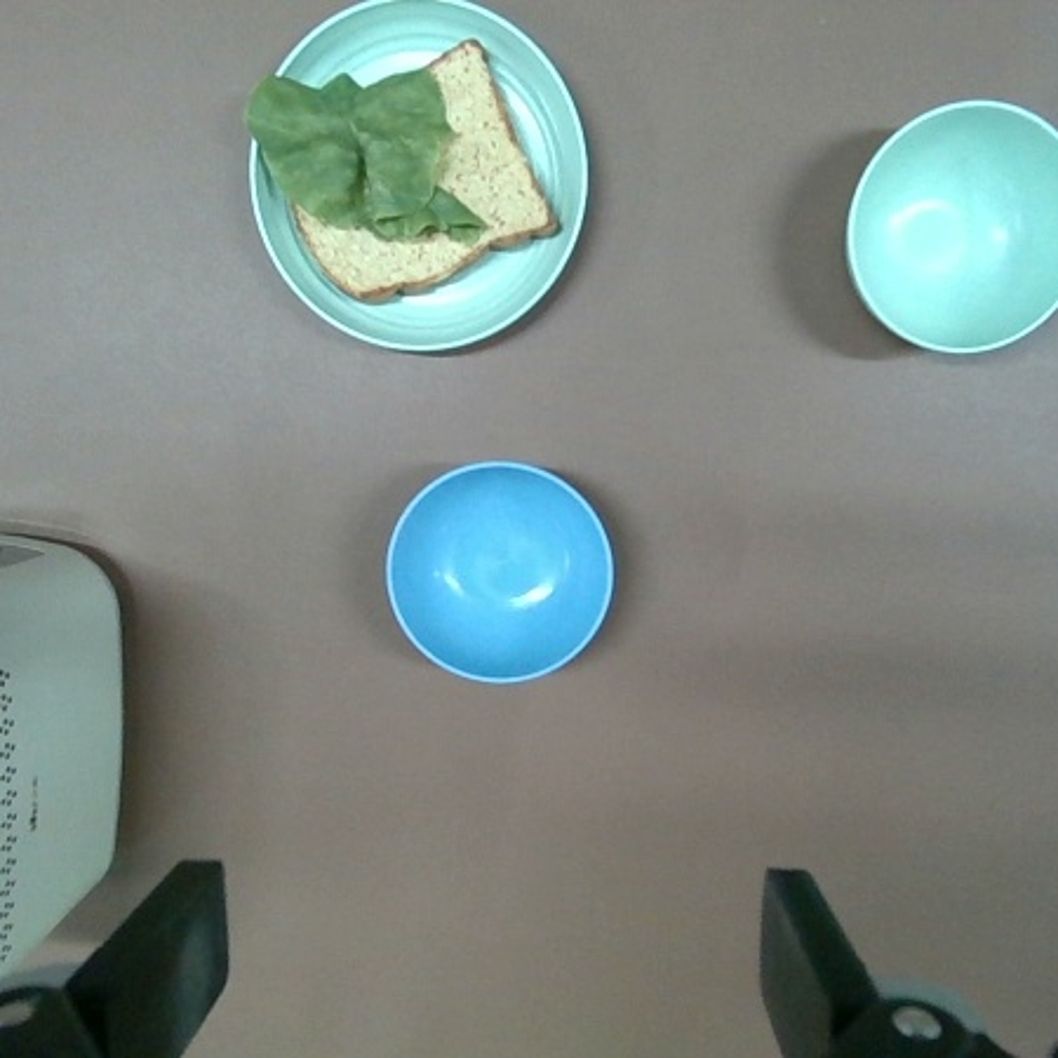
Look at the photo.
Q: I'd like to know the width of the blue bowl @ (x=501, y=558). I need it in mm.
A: 138 mm
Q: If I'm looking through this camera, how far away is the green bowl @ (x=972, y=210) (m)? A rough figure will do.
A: 0.54 m
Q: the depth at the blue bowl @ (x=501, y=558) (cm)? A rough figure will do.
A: 59 cm
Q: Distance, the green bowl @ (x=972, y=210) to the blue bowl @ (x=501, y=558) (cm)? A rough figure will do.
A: 36 cm
